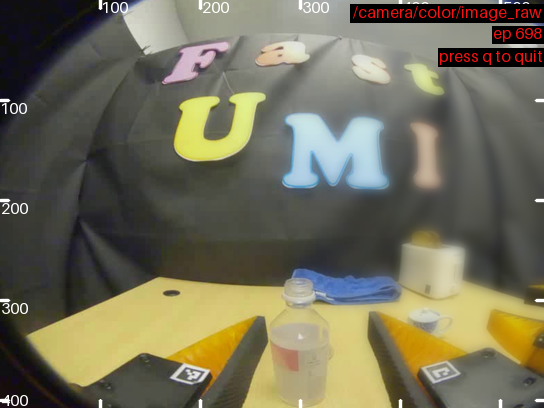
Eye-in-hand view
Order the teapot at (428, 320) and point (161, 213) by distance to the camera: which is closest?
The teapot at (428, 320).
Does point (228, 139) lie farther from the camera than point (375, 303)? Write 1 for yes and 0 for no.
1
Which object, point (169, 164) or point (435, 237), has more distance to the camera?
Point (169, 164).
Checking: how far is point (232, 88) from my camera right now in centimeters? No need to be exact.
81 cm.
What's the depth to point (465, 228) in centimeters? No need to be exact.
63 cm.
